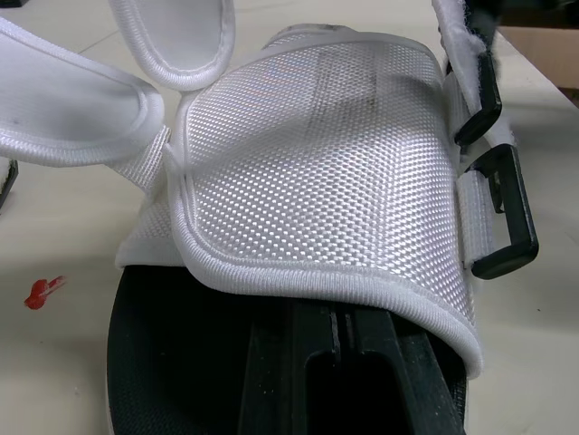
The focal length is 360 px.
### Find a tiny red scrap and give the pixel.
(42, 291)

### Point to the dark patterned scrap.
no dark patterned scrap visible

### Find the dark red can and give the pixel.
dark red can not found

